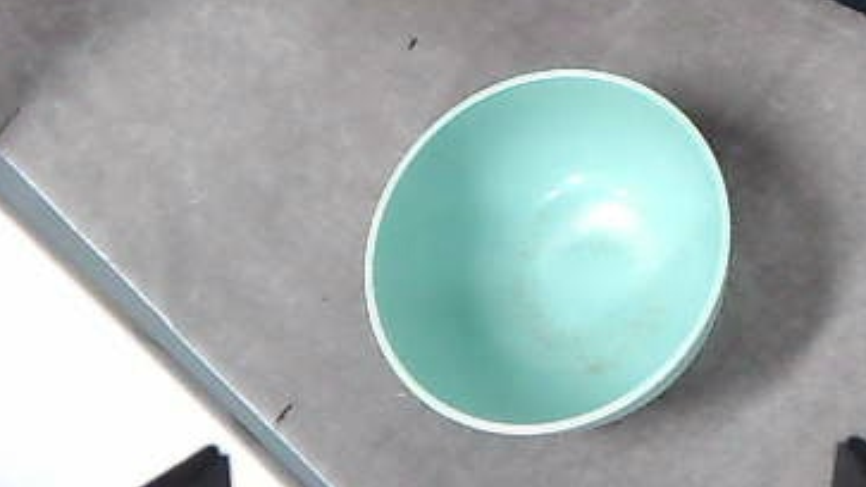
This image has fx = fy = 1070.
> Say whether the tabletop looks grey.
Yes, it looks grey.
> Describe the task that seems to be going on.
Possibly reaching for or placing a bowl.
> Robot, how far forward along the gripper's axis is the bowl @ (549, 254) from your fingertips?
25cm
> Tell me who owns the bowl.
The photo doesn't show who owns the bowl, so I can't tell.
